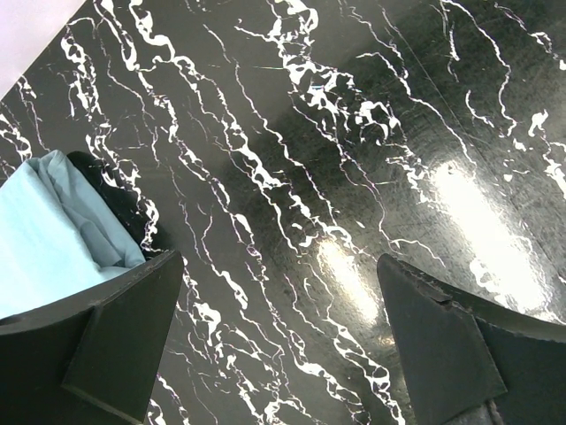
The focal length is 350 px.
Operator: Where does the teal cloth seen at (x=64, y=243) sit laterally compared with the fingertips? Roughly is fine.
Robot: 25 centimetres to the left
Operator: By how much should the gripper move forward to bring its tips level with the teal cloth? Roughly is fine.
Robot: around 15 centimetres
